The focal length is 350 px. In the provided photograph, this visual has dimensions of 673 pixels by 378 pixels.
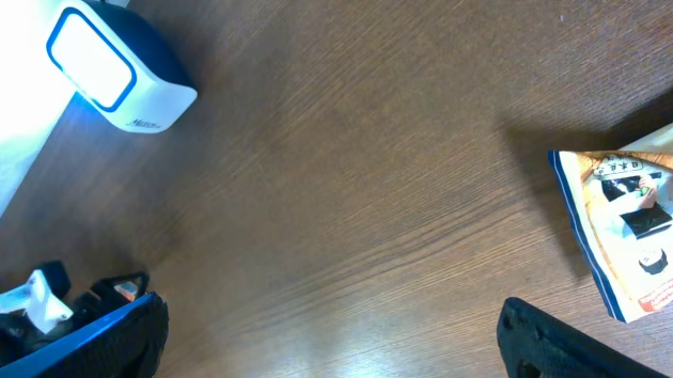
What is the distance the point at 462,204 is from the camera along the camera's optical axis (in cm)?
30.5

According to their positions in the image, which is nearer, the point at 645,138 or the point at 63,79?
the point at 645,138

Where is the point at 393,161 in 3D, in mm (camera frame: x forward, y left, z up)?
(320, -52, 25)

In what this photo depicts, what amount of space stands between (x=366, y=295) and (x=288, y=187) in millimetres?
141

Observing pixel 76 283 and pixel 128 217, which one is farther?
pixel 76 283

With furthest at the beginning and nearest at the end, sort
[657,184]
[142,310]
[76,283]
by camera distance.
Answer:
[76,283], [657,184], [142,310]

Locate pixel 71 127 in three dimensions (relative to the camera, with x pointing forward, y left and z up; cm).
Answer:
(50.4, 39.5, 9.1)

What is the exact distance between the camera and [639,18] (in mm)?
230

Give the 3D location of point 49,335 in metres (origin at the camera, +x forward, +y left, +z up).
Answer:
(0.379, 0.319, -0.164)

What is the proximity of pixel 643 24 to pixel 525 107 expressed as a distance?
0.083 m

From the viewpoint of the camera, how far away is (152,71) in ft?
1.107

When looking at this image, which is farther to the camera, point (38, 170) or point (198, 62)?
point (38, 170)

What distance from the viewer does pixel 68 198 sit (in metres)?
0.551

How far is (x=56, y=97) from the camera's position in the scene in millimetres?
476

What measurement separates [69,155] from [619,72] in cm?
66.8

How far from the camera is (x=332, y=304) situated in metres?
0.388

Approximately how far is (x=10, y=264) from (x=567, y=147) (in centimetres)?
96.5

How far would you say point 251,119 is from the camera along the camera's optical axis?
0.372 meters

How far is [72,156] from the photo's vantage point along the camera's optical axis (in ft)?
1.709

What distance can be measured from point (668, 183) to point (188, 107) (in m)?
0.431

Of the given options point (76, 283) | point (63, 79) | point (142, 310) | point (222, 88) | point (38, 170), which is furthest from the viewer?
point (76, 283)

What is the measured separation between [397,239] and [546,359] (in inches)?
10.32

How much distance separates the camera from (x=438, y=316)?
0.340 metres
